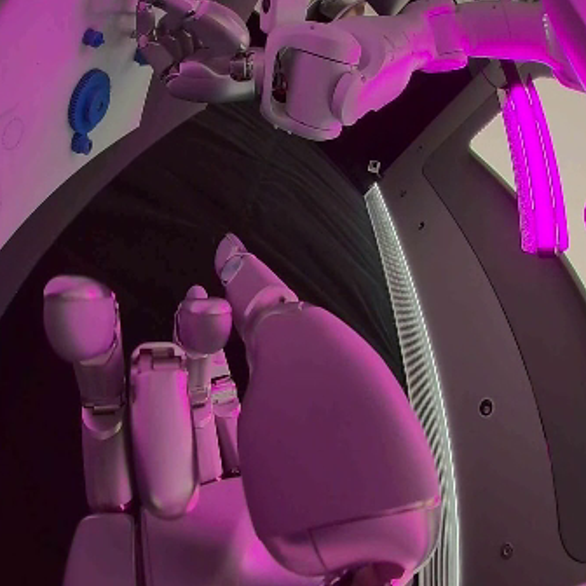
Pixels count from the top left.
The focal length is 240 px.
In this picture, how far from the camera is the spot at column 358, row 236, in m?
2.071
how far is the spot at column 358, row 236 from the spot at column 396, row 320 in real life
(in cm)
68.6
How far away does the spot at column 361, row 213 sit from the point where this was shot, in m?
2.566
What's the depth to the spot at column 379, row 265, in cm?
210.7
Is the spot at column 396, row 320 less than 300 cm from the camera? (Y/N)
Y
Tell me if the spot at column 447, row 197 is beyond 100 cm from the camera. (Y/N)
Y
